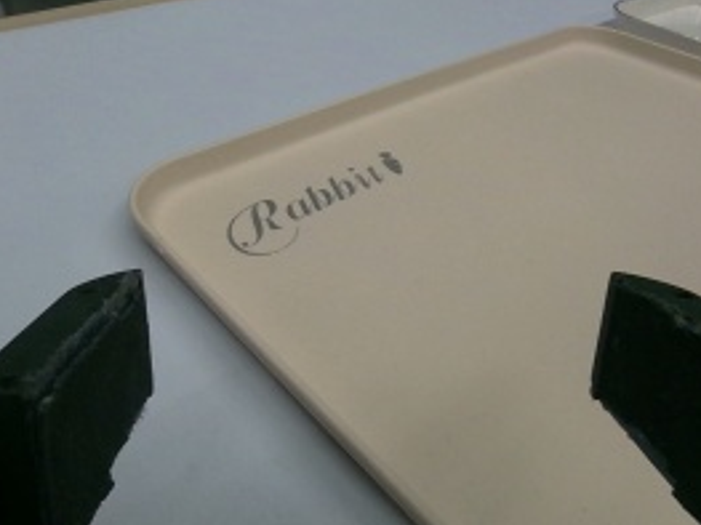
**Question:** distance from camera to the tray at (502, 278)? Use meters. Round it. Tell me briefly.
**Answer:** Maybe 0.23 meters.

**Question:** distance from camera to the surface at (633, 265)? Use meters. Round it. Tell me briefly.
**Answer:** Maybe 0.25 meters.

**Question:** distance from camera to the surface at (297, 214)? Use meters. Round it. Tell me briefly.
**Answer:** Maybe 0.25 meters.

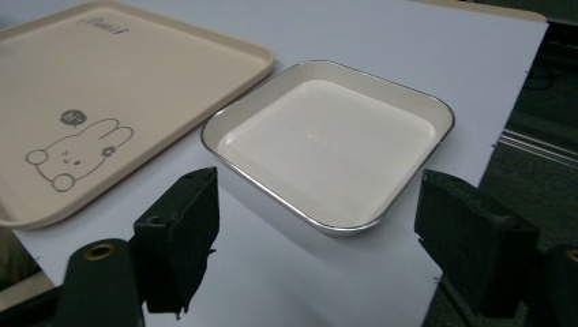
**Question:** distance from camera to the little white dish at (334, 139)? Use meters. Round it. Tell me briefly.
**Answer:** Maybe 0.24 meters.

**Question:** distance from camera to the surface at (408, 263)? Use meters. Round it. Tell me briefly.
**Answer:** Maybe 0.16 meters.

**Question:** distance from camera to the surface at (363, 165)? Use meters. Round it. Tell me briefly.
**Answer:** Maybe 0.22 meters.

